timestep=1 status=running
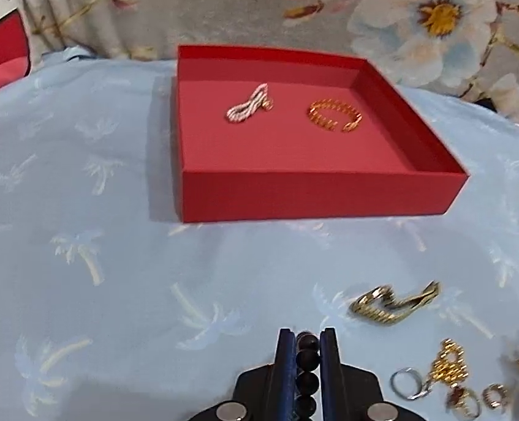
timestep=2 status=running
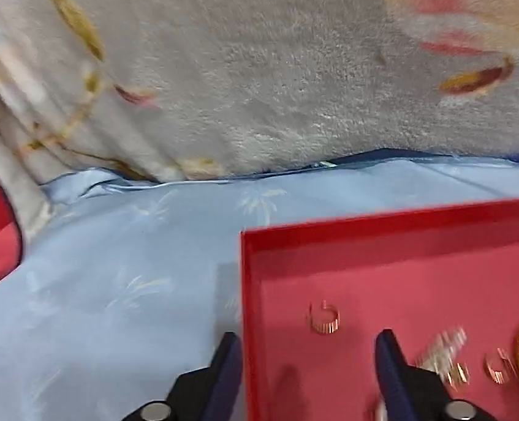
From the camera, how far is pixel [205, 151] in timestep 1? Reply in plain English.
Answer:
The picture puts pixel [205, 151] in timestep 1 at a depth of 33.5 centimeters.
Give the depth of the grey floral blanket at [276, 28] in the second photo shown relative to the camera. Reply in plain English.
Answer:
The distance between the lens and the grey floral blanket at [276, 28] in the second photo shown is 22.9 centimeters.
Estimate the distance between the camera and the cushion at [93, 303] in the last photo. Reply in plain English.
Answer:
The camera is separated from the cushion at [93, 303] in the last photo by 24.4 centimeters.
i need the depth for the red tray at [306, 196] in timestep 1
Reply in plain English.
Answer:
The camera's distance to the red tray at [306, 196] in timestep 1 comes out to 27.2 centimeters.
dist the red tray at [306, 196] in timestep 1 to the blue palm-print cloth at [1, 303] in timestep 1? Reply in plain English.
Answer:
The segment joining the red tray at [306, 196] in timestep 1 and the blue palm-print cloth at [1, 303] in timestep 1 has a length of 22.1 centimeters.
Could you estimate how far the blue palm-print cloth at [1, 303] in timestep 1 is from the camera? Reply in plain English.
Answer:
As far as I can tell, the blue palm-print cloth at [1, 303] in timestep 1 is 18.5 centimeters from the camera.
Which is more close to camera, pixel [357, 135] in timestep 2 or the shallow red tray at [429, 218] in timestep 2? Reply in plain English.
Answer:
Between pixel [357, 135] in timestep 2 and the shallow red tray at [429, 218] in timestep 2, the one closer to the camera is the shallow red tray at [429, 218] in timestep 2.
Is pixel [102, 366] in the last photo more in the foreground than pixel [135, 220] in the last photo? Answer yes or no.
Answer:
yes
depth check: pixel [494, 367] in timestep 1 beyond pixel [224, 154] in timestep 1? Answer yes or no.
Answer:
no
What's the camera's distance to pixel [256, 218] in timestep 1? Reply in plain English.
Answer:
The camera is separated from pixel [256, 218] in timestep 1 by 27.8 centimeters.
